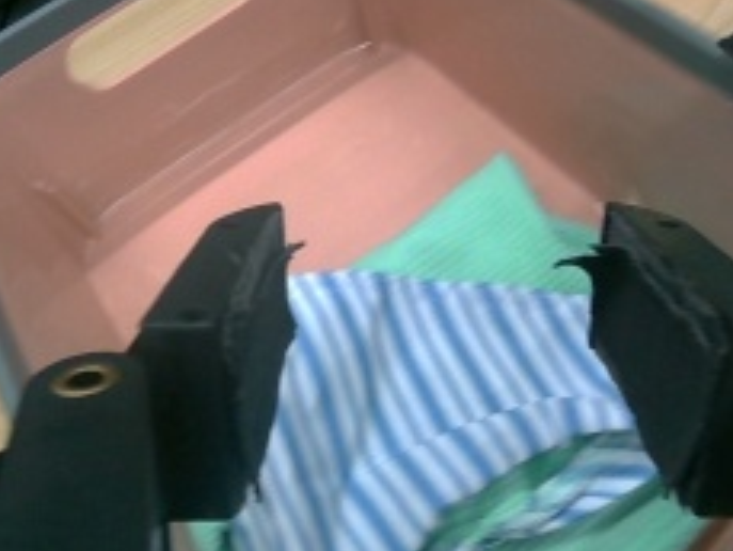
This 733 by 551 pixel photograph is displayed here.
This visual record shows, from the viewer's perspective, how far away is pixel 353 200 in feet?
0.930

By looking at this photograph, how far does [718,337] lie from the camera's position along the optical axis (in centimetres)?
7.4

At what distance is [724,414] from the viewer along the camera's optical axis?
2.97 inches

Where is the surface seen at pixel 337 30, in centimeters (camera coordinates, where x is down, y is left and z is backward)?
(-11.0, 1.3, -31.3)

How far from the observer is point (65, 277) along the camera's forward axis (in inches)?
10.53

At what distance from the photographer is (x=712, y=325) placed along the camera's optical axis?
7.5 centimetres

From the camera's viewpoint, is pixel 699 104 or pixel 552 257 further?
pixel 552 257

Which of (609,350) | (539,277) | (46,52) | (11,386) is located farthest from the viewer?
(46,52)

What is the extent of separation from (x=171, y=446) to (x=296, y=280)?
0.133 m

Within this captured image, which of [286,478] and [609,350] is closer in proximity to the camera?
[609,350]

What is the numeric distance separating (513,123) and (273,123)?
0.351ft

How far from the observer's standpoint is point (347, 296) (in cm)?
21.3

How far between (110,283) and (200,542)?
0.440 ft

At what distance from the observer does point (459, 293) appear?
222 mm

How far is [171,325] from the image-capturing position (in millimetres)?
77

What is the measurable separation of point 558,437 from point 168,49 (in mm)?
209

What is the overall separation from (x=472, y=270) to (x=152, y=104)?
0.503 ft

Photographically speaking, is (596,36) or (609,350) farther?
(596,36)

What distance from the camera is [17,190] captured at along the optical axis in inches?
10.40

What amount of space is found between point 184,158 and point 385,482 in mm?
183

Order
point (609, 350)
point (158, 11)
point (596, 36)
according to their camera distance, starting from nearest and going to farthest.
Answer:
point (609, 350)
point (596, 36)
point (158, 11)

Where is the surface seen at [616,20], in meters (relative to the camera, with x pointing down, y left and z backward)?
(-0.073, -0.071, -0.195)

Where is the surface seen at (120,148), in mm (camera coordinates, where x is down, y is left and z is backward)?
(-53, 102, -293)
